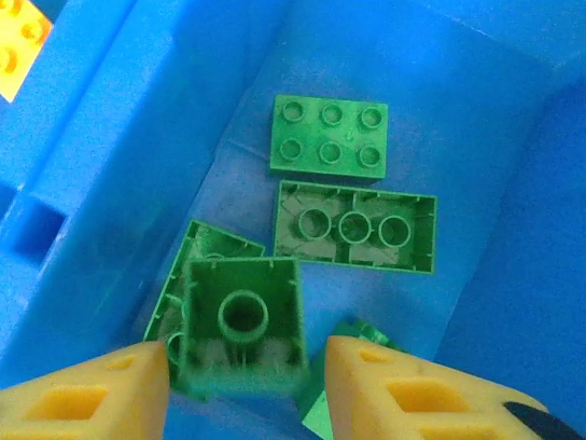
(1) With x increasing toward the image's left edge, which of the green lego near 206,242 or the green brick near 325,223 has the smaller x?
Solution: the green brick
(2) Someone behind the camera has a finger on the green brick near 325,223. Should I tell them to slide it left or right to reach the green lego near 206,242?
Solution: left
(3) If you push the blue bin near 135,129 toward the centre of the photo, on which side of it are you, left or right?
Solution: left
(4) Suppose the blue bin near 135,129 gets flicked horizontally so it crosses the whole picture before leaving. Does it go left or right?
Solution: right
